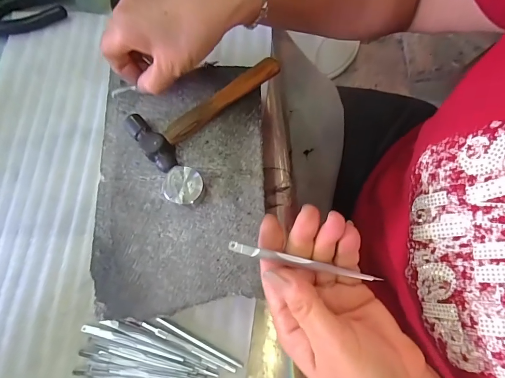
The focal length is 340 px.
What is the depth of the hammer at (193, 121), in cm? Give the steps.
Edges: (154, 164), (273, 58)
Actual size across the view: about 15.1 cm
Size in the image = sqrt((273 - 154)^2 + (164 - 58)^2) = 159 px
Depth = focal length * actual size / size in the image = 340 * 15.1 / 159 = 32.3 cm
